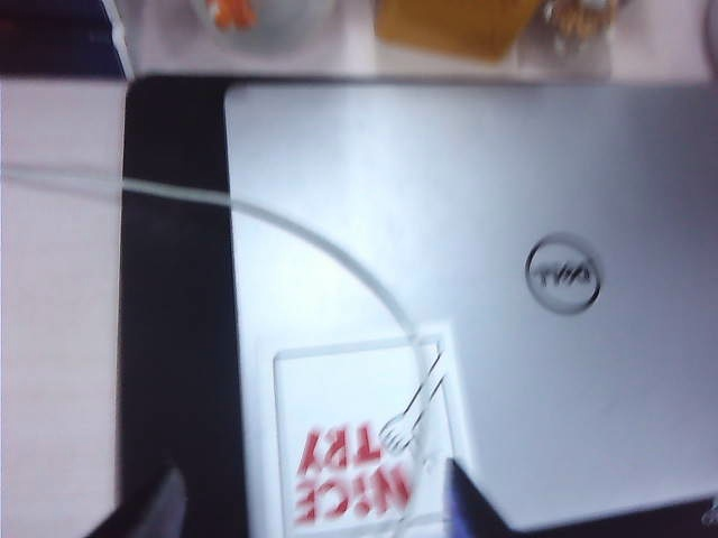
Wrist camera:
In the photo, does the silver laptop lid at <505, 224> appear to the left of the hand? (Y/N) N
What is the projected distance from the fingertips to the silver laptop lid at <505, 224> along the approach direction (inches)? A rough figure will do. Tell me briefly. The approach-axis offset between the TCP and the silver laptop lid at <505, 224> is 7 inches.
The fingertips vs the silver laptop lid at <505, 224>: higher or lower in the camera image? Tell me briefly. In the camera image, the fingertips appear lower than the silver laptop lid at <505, 224>.
